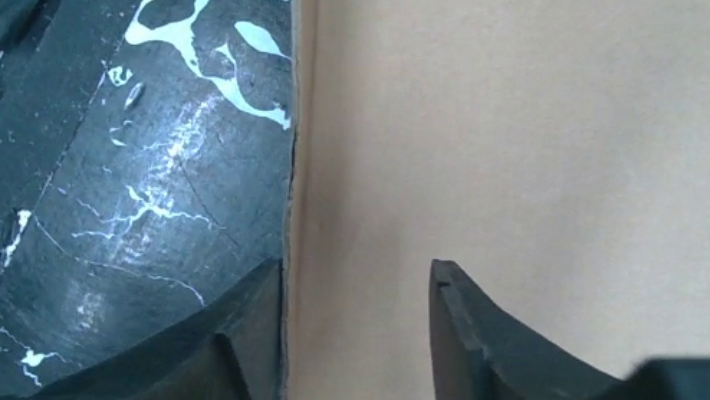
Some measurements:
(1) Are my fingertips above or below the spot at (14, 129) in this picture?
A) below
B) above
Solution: A)
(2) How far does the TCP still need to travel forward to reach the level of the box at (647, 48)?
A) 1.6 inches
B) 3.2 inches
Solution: B)
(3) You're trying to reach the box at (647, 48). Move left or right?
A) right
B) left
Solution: A)
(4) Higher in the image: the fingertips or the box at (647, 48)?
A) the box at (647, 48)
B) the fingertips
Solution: A)
